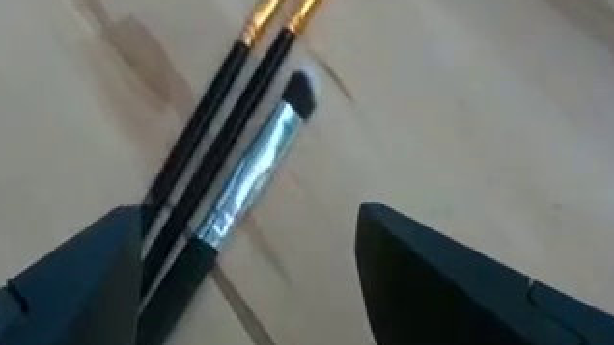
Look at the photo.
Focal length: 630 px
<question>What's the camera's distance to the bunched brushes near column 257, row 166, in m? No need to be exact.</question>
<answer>~0.16 m</answer>
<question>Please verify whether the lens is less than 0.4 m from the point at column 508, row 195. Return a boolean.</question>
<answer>True</answer>
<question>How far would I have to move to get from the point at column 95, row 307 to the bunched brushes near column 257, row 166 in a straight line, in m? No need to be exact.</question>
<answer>~0.09 m</answer>
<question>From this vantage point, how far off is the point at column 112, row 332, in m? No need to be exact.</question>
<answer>~0.08 m</answer>
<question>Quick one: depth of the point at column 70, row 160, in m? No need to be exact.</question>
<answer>~0.16 m</answer>
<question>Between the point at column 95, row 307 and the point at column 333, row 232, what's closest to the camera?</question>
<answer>The point at column 95, row 307</answer>
